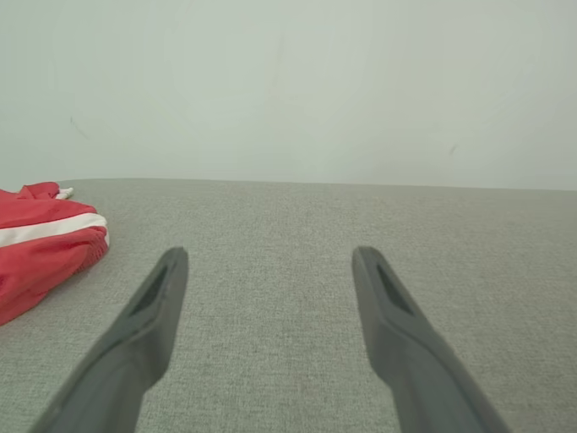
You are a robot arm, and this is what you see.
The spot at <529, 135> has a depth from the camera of 65 centimetres.
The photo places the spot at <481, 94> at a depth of 63 centimetres.
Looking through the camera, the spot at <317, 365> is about 24 centimetres away.
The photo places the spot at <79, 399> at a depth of 6 centimetres.
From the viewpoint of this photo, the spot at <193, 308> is 27 centimetres away.
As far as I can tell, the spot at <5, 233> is 28 centimetres from the camera.
